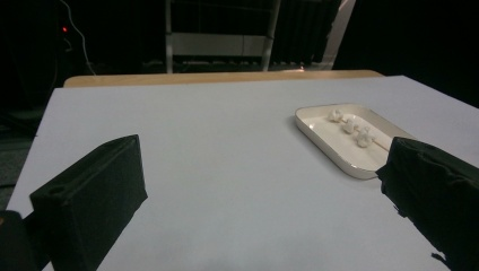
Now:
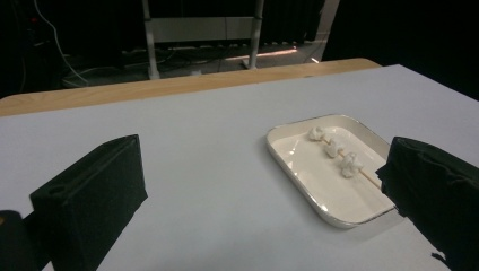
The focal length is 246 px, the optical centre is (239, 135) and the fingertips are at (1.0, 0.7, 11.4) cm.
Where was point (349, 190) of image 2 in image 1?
[365, 156]
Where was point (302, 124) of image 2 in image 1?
[323, 108]
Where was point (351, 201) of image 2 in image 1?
[367, 163]
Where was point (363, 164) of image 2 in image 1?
[375, 136]
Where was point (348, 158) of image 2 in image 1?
[363, 131]
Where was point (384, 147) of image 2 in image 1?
[392, 130]
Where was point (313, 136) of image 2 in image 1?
[332, 117]
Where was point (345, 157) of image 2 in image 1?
[360, 131]
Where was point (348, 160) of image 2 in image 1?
[363, 133]
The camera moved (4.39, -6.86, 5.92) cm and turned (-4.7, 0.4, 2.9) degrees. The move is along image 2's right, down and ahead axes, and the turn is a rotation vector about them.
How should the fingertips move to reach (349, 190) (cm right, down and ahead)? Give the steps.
In image 1: (365, 156)
Lens distortion: small
Corrected for the turn = (365, 156) rotated by (4.7, -0.4, -2.9) degrees = (363, 129)
Parallax in y = 129 − 190 = -61 px
Pixels from centre = 129 − 135 = -6 px
Depth = (focal length × move down − pixels from centre × move ahead) / parallax = (246 × (-6.86) − (-6) × 5.92) / (-61) = (-1687.56 − (-35.52)) / (-61) = -1652.04 / (-61) = 27.1 cm
Right of the camera = (x − centre x) × depth / focal length = (349 − 239) × 27.1 / 246 = 12.1 cm
Down from the camera = (y − centre y) × depth / focal length = (190 − 135) × 27.1 / 246 = 6.1 cm
From the fingertips = (right, down, depth) − fingertips = (12.1, 6.1, 27.1) − (1.0, 0.7, 11.4) = (11.1, 5.4, 15.7) cm
If I closed now, would that point be between the fingertips? no
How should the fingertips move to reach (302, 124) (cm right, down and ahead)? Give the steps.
In image 1: (323, 108)
Lens distortion: small
Corrected for the turn = (323, 108) rotated by (4.7, -0.4, -2.9) degrees = (320, 83)
Parallax in y = 83 − 124 = -41 px
Pixels from centre = 83 − 135 = -52 px
Depth = (focal length × move down − pixels from centre × move ahead) / parallax = (246 × (-6.86) − (-52) × 5.92) / (-41) = (-1687.56 − (-307.84)) / (-41) = -1379.72 / (-41) = 33.7 cm
Right of the camera = (x − centre x) × depth / focal length = (302 − 239) × 33.7 / 246 = 8.6 cm
Down from the camera = (y − centre y) × depth / focal length = (124 − 135) × 33.7 / 246 = -1.5 cm
From the fingertips = (right, down, depth) − fingertips = (8.6, -1.5, 33.7) − (1.0, 0.7, 11.4) = (7.6, -2.2, 22.3) cm
If I closed now, would that point be between the fingertips? no
